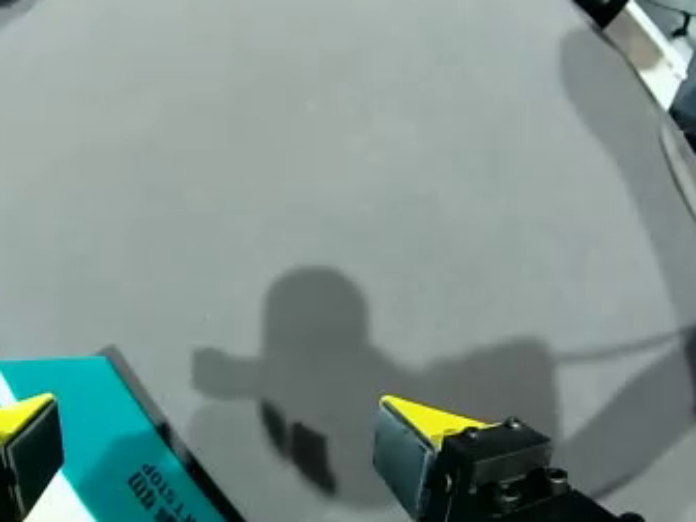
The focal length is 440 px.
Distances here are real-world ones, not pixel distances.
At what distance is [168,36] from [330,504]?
408mm

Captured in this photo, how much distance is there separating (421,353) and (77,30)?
420 mm

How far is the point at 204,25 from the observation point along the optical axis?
33.6 centimetres

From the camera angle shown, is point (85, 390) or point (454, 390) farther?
point (454, 390)

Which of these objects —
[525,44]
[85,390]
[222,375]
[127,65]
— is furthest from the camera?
[525,44]

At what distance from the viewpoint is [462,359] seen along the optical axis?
1.045ft

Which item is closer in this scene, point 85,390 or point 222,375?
point 85,390

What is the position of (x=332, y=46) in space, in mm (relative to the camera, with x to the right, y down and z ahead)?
(-6, -184, 349)

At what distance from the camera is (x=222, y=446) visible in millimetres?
281

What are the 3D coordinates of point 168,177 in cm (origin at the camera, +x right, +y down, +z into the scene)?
(-13.4, -6.4, 30.8)

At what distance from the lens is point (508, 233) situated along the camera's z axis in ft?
1.122

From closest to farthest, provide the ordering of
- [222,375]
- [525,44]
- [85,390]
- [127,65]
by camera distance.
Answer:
1. [85,390]
2. [222,375]
3. [127,65]
4. [525,44]

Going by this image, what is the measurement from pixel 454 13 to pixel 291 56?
177mm

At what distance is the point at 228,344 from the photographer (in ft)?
0.965

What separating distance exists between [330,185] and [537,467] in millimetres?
271

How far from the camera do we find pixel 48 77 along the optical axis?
30.5cm

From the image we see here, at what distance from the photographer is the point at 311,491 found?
285 mm

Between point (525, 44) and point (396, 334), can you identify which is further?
point (525, 44)

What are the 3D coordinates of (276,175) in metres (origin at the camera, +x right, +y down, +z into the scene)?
(-0.052, -0.064, 0.321)

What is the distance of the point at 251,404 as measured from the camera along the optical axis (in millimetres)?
290

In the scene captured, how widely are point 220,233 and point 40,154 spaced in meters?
0.176

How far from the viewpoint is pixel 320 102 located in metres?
0.337

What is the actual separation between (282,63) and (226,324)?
0.217 m
